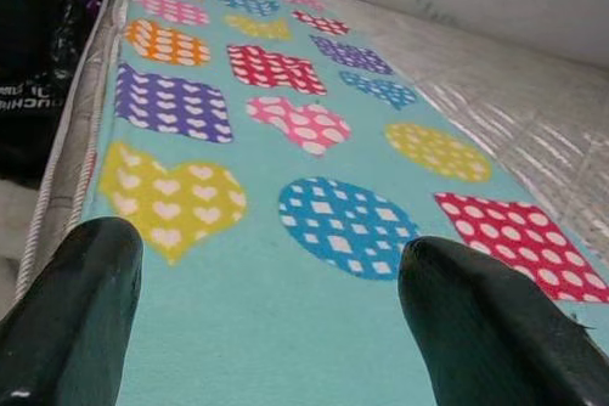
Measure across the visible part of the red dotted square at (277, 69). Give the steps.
Real size ≈ 12.8 cm
Endpoints: (230, 61), (317, 76)
Size in the image = √((317 - 230)² + (76 - 61)²) = 88 px
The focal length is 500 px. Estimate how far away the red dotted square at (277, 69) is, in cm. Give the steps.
Depth = focal length · real size / size in the image = 500 · 12.8 / 88 = 72.7 cm
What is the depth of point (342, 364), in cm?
28.8
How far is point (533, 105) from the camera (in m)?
0.94
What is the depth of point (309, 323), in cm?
30.6
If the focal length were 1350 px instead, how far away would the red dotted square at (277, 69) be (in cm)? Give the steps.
Depth = focal length · real size / size in the image = 1350 · 12.8 / 88 = 196.4 cm
